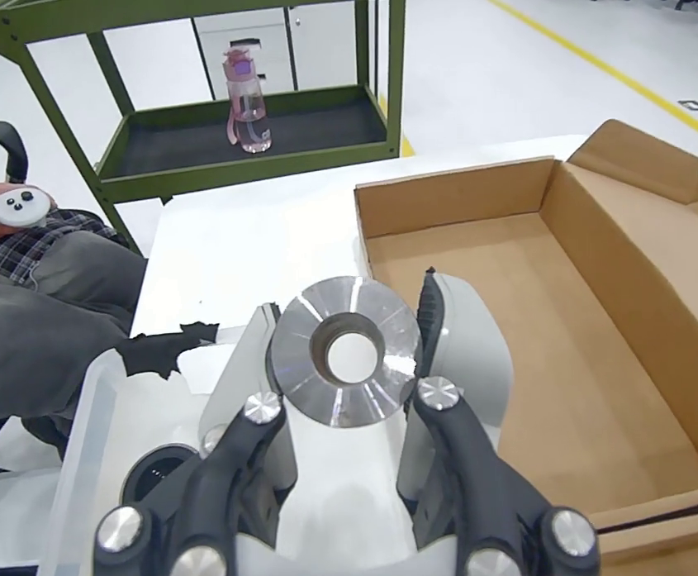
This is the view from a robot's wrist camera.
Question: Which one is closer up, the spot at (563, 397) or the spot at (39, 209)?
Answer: Looks like the spot at (563, 397).

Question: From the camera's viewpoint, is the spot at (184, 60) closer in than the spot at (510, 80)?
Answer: no

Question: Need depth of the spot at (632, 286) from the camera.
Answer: Its depth is about 31.1 cm.

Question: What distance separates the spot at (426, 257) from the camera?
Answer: That's 41.2 cm.

